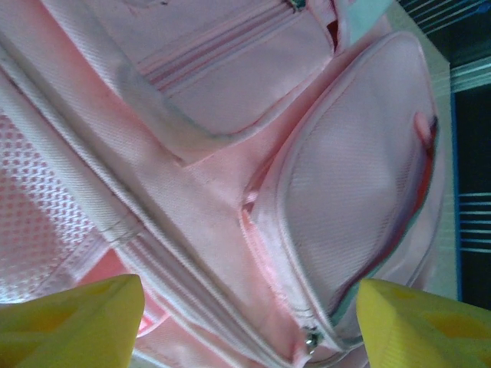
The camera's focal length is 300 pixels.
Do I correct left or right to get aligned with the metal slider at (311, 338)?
Right.
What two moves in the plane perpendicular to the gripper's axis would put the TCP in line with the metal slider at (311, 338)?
Right 3 centimeters, then down 6 centimeters.
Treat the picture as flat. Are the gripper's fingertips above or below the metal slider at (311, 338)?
Above.
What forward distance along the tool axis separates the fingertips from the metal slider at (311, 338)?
3 centimeters.
